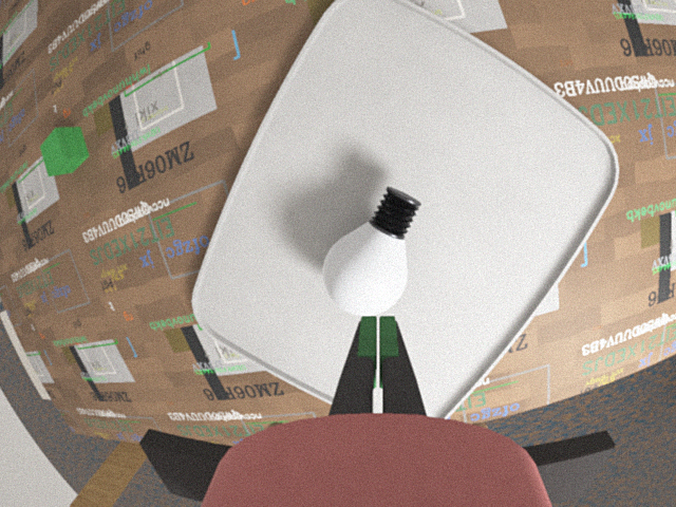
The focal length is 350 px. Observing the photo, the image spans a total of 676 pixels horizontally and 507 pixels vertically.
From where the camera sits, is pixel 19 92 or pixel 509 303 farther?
pixel 19 92

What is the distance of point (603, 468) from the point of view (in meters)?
1.412

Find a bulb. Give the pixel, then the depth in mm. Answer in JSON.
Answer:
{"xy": [372, 259], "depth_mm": 208}

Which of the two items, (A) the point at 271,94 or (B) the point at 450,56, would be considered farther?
(A) the point at 271,94

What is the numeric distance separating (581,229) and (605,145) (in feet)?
0.234

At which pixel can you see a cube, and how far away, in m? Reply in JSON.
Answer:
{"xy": [63, 150], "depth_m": 0.248}

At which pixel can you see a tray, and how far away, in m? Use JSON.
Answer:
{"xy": [425, 141], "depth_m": 0.229}

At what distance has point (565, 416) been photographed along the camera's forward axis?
133.3 cm

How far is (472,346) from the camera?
10.57 inches

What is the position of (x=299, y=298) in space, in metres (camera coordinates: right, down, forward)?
(-0.032, 0.036, 0.280)

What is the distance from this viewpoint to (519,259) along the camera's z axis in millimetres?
241

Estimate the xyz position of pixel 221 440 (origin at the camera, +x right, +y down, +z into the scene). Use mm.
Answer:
(-144, 223, 359)

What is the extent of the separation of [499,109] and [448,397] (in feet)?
0.813

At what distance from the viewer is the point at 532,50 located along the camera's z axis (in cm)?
19.7

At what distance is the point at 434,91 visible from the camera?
21.8cm

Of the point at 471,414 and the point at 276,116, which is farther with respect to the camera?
the point at 471,414

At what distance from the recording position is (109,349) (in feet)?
1.144

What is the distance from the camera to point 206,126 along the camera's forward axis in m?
0.254

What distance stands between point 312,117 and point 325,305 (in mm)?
146

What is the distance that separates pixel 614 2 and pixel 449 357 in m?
0.344
